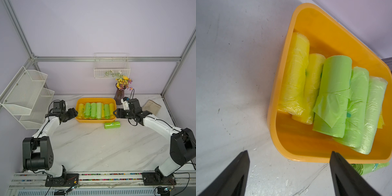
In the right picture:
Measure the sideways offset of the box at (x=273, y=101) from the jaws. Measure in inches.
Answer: left 1.1 inches
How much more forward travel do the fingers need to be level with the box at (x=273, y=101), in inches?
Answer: 2.5 inches
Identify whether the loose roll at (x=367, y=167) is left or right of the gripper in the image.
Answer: right
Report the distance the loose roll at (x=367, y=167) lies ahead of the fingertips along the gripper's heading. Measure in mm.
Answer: 100 millimeters
